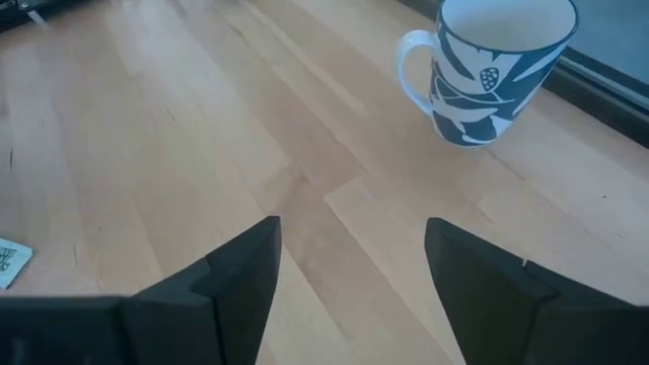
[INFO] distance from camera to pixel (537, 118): 12.0 inches
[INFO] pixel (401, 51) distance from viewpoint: 9.4 inches
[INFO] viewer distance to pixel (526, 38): 9.7 inches
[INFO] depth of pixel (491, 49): 8.0 inches
